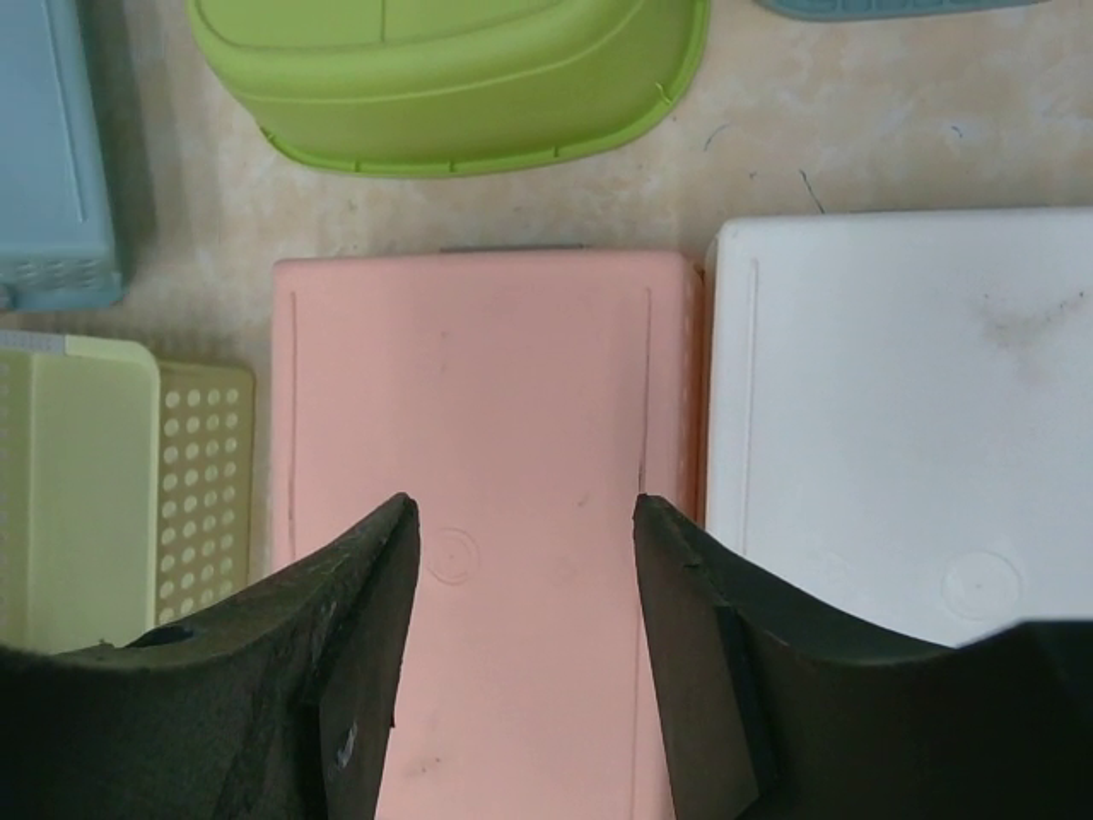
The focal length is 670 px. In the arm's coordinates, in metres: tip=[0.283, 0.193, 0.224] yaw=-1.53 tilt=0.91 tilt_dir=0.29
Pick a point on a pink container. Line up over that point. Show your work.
Pink container: at (509, 388)
Going straight down, the gripper lands at: (628, 466)
Gap right in the image ~ -0.050 m
Gap up in the image ~ 0.032 m
Image right, in the arm's axes = (cos(yaw), sin(yaw)) = (cos(-1.53), sin(-1.53)) = (0.041, -0.999)
Image up, in the arm's axes = (-sin(yaw), cos(yaw)) = (0.999, 0.041)
Move = gap right * image right + gap up * image up = -0.050 * (0.041, -0.999) + 0.032 * (0.999, 0.041) = (0.030, 0.051) m
Goal = tip + move = (0.283, 0.193) + (0.030, 0.051) = (0.313, 0.244) m
Distance to move = sqrt(0.030**2 + 0.051**2) = 0.059 m
Lined up before moving (within 0.02 m)? 0.059 >= 0.02, so no
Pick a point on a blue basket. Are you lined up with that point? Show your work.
Blue basket: at (58, 248)
Going straight down, the gripper lands at: (628, 466)
Gap right in the image ~ -0.313 m
Gap up in the image ~ 0.110 m
Image right, in the arm's axes = (cos(yaw), sin(yaw)) = (cos(-1.53), sin(-1.53)) = (0.041, -0.999)
Image up, in the arm's axes = (-sin(yaw), cos(yaw)) = (0.999, 0.041)
Move = gap right * image right + gap up * image up = -0.313 * (0.041, -0.999) + 0.110 * (0.999, 0.041) = (0.097, 0.317) m
Goal = tip + move = (0.283, 0.193) + (0.097, 0.317) = (0.380, 0.510) m
Distance to move = sqrt(0.097**2 + 0.317**2) = 0.332 m
Lined up (within 0.02 m)? 0.332 >= 0.02, so no
